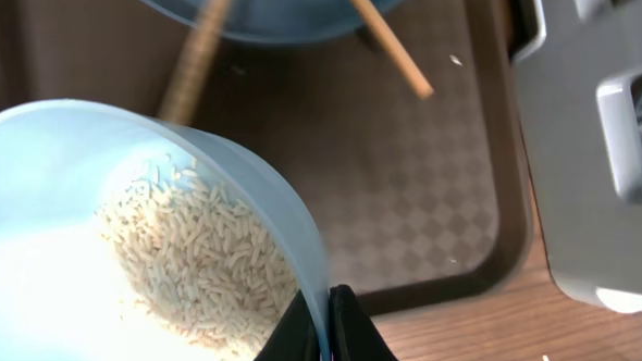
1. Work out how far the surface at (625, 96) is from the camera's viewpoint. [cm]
17.6
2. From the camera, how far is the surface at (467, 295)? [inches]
8.7
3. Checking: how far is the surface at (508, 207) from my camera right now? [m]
0.229
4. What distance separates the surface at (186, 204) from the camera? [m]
0.120
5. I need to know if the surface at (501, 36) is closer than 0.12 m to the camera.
No
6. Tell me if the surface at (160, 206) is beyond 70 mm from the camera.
Yes
